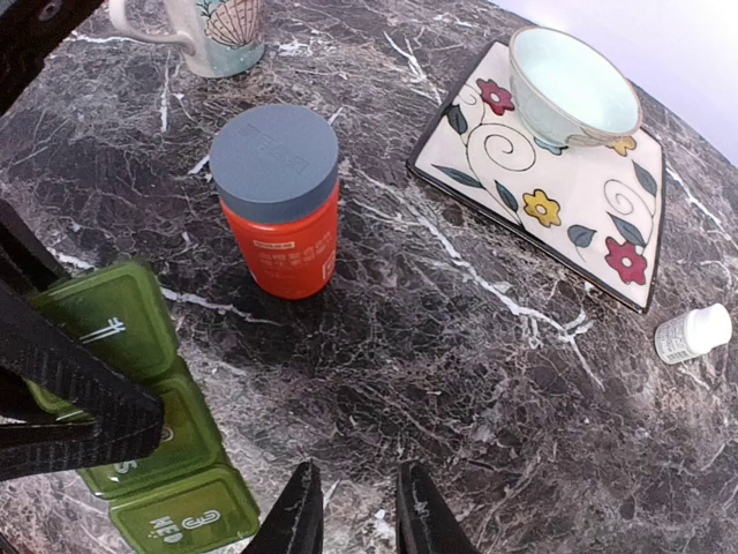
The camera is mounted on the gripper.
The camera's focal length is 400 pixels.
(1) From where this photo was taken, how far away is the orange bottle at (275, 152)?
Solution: 14.3 cm
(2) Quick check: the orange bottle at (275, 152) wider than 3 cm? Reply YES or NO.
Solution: YES
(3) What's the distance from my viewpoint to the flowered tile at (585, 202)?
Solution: 27.3 cm
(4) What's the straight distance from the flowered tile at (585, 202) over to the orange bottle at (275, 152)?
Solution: 24.8 cm
